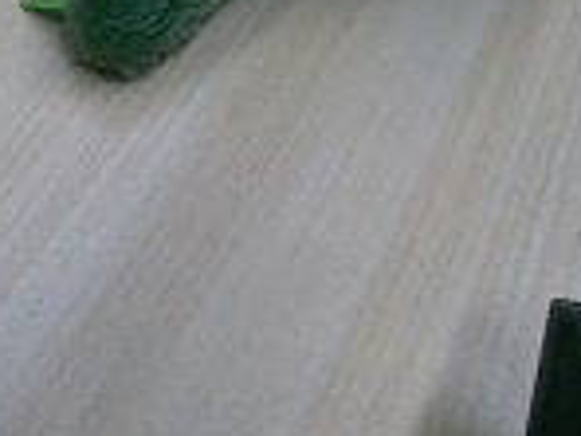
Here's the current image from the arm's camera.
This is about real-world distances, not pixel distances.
Going straight from point [398, 115] to point [312, 422] covers 0.052 meters.
From the viewpoint of this photo, point [398, 115] is 0.137 meters away.
Between point [217, 9] and point [429, 398], the greater distance from the camera belongs to point [217, 9].
